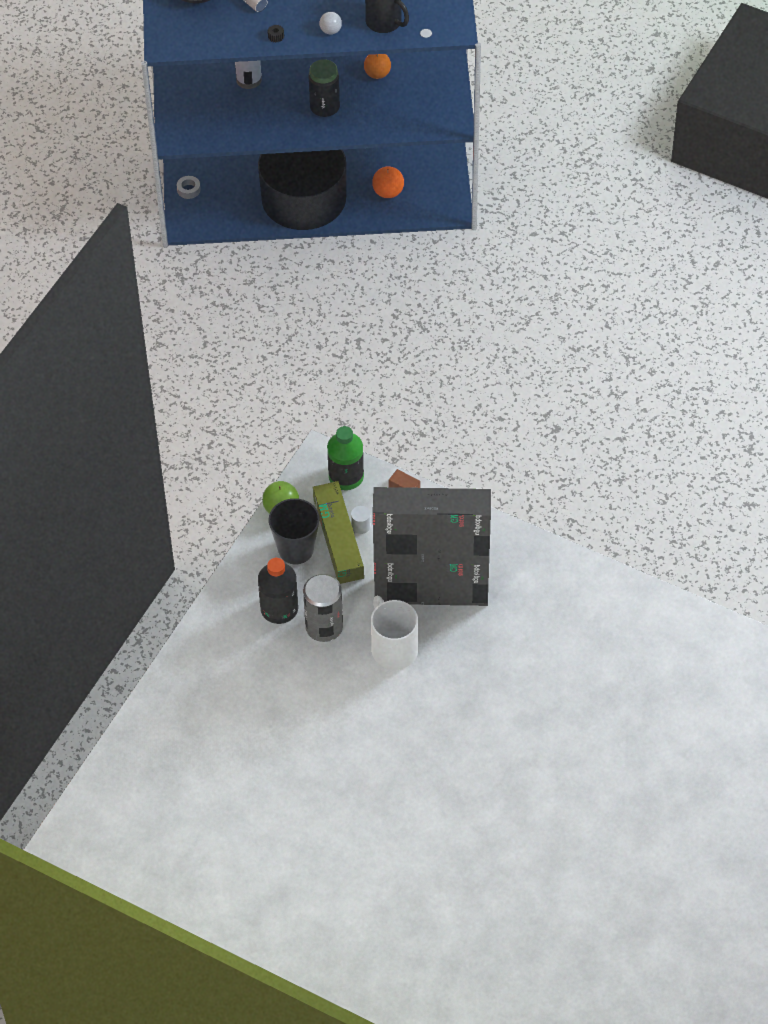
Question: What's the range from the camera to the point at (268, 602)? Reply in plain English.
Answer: I'd estimate 15.9ft.

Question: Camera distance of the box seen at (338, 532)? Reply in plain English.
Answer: It's roughly 16.3ft from the lens.

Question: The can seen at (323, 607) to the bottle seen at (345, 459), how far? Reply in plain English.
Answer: Around 1.1ft.

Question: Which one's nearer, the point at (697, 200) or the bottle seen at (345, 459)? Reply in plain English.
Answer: The bottle seen at (345, 459), by the look of it.

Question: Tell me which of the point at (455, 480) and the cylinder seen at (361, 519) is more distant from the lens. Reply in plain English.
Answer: The point at (455, 480) sits farther back.

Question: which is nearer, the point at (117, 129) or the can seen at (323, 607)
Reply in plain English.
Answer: The can seen at (323, 607) sits closer.

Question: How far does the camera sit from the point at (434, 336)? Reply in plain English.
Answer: 20.3ft from the camera.

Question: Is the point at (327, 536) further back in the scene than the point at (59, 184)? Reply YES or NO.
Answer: NO

